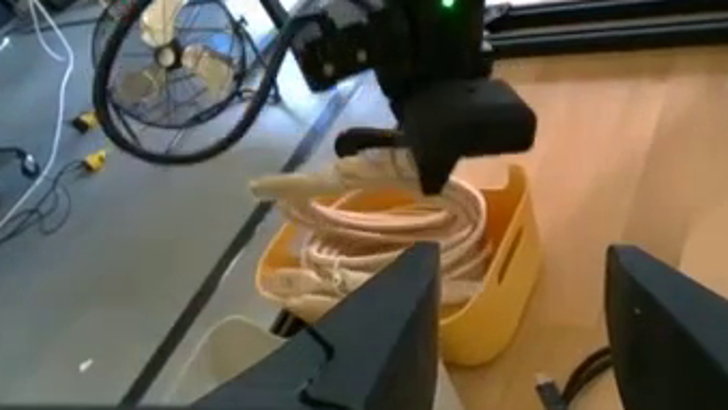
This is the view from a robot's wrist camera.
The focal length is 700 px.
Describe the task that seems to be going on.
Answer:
A robot handling a coiled cable at a yellow bin
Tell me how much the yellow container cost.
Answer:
Can't tell its price from the photo
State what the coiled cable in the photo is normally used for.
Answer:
Carrying power or data between devices
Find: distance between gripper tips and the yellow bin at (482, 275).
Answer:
0.375 m
